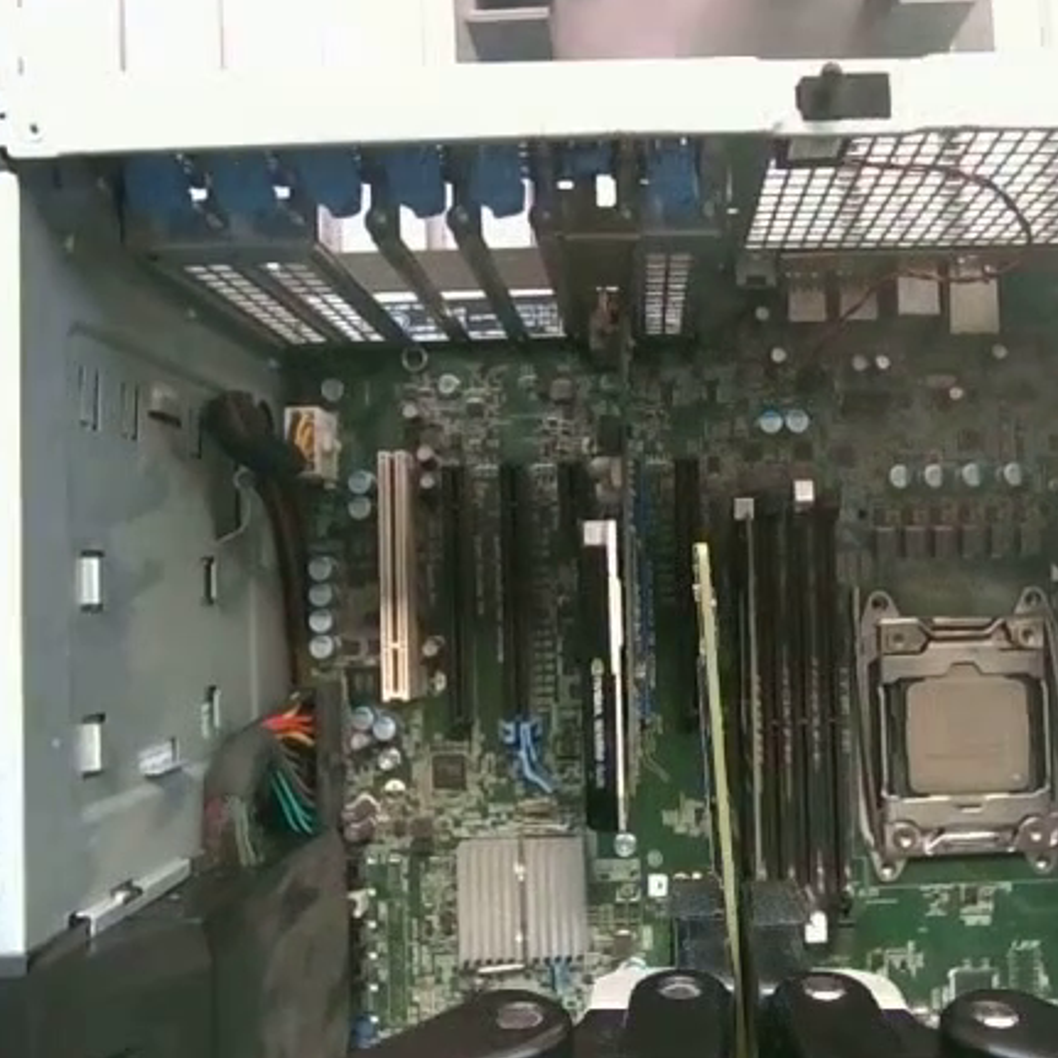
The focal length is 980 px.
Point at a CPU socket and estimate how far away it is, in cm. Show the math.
Pixel: (961, 695)
Endpoints: (959, 620), (970, 853)
Span in the image = √((970 − 959)² + (853 − 620)²) = 233 px
Actual span ≈ 8.2 cm
Depth = focal length × actual span ÷ span in the image = 980 × 8.2 ÷ 233 = 34.5 cm
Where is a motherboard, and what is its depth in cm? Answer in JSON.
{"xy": [880, 477], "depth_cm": 35.1}
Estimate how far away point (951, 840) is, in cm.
34.2
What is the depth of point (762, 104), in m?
0.201
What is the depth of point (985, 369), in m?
0.353
